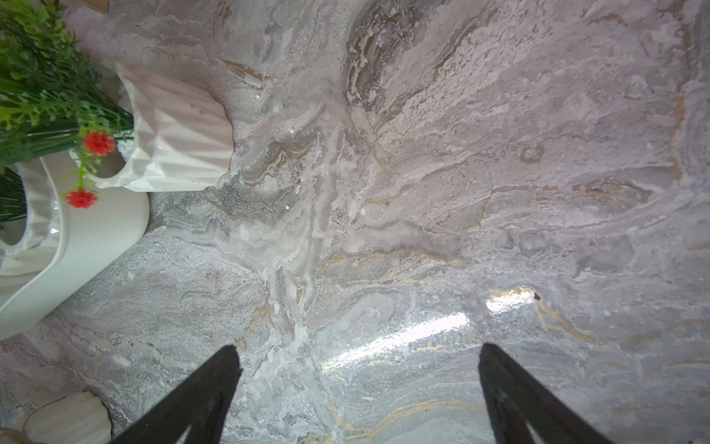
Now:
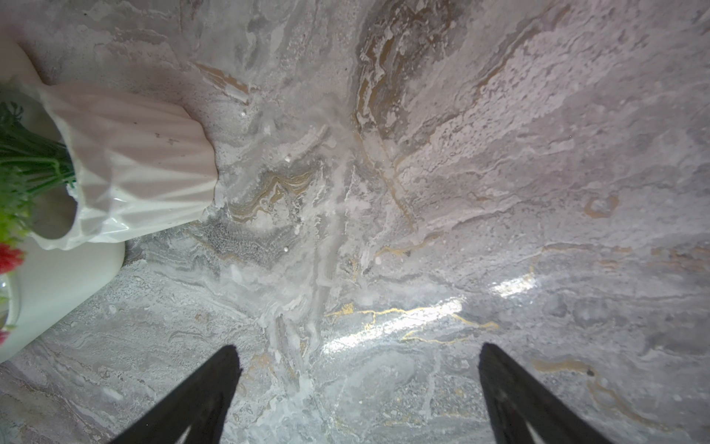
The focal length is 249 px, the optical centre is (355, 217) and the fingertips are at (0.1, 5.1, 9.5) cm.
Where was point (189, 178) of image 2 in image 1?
[212, 143]
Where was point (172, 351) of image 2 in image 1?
[182, 311]
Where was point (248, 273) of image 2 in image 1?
[254, 231]
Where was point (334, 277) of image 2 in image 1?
[327, 229]
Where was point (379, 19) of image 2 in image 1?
[363, 22]
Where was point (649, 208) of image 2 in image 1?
[567, 154]
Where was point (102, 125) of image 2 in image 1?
[154, 92]
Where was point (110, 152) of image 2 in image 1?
[158, 111]
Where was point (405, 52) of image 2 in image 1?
[382, 45]
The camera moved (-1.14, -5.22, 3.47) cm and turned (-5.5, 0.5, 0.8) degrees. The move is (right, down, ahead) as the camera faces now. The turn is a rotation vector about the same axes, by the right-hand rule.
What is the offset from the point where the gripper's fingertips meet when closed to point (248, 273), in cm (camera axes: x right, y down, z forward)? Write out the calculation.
Match in image 1: (254, 231)
Lens distortion: small
Without the rotation = (254, 231) rotated by (5.5, -0.5, -0.8) degrees = (252, 209)
Parallax in y = 209 - 273 = -64 px
Pixels from centre = 209 - 217 = -8 px
Depth = (focal length · move down - pixels from centre · move ahead) / parallax = (249 · (-5.22) - (-8) · 3.47) / (-64) = (-1299.78 - (-27.76)) / (-64) = -1272.02 / (-64) = 19.9 cm
Right of the camera ≈ -8.5 cm
Down from the camera ≈ 4.2 cm
From the fingertips = (right, down, depth) - fingertips = (-8.5, 4.2, 19.9) - (0.1, 5.1, 9.5) = (-8.6, -0.9, 10.4) cm
Between the fingers? no
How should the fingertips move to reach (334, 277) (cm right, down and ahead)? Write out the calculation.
Match in image 1: (327, 229)
Lens distortion: small
Without the rotation = (327, 229) rotated by (5.5, -0.5, -0.8) degrees = (325, 205)
Parallax in y = 205 - 277 = -72 px
Pixels from centre = 205 - 217 = -12 px
Depth = (focal length · move down - pixels from centre · move ahead) / parallax = (249 · (-5.22) - (-12) · 3.47) / (-72) = (-1299.78 - (-41.64)) / (-72) = -1258.14 / (-72) = 17.5 cm
Right of the camera ≈ -1.4 cm
Down from the camera ≈ 3.9 cm
From the fingertips = (right, down, depth) - fingertips = (-1.4, 3.9, 17.5) - (0.1, 5.1, 9.5) = (-1.5, -1.2, 8.0) cm
Between the fingers? no
